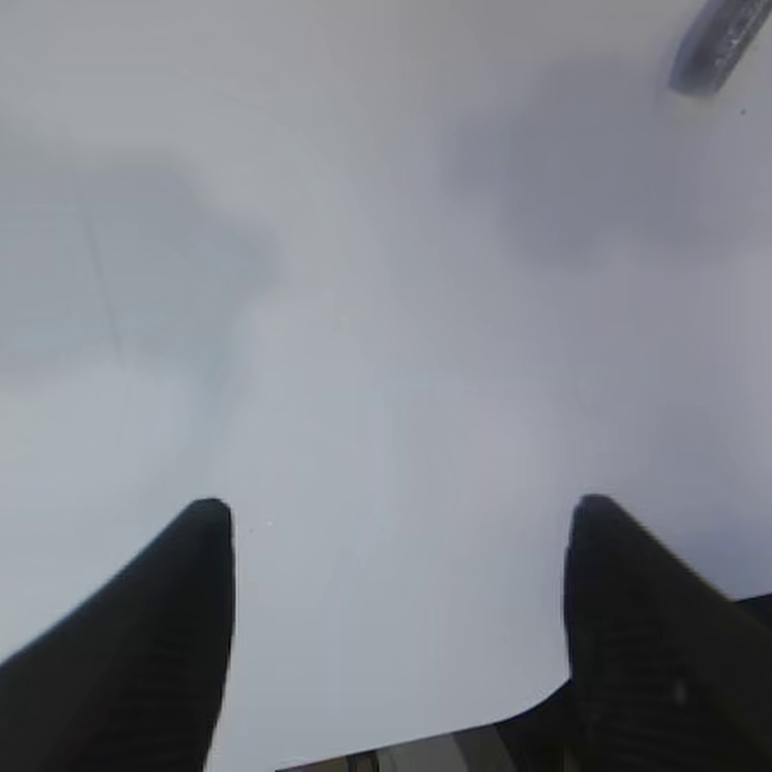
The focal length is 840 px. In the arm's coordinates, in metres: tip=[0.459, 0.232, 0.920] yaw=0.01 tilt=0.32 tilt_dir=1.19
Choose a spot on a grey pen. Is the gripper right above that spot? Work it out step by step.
Grey pen: at (735, 21)
Going straight down, the gripper lands at: (334, 397)
Gap right in the picture ~ 0.130 m
Gap up in the picture ~ 0.123 m
Picture right, in the arm's axes = (cos(yaw), sin(yaw)) = (cos(0.01), sin(0.01)) = (1.000, 0.010)
Picture up, in the arm's axes = (-sin(yaw), cos(yaw)) = (-0.010, 1.000)
Move = gap right * picture right + gap up * picture up = 0.130 * (1.000, 0.010) + 0.123 * (-0.010, 1.000) = (0.129, 0.124) m
Goal = tip + move = (0.459, 0.232) + (0.129, 0.124) = (0.588, 0.356) m
Distance to move = sqrt(0.129**2 + 0.124**2) = 0.179 m
Lined up (within 0.02 m)? 0.179 >= 0.02, so no
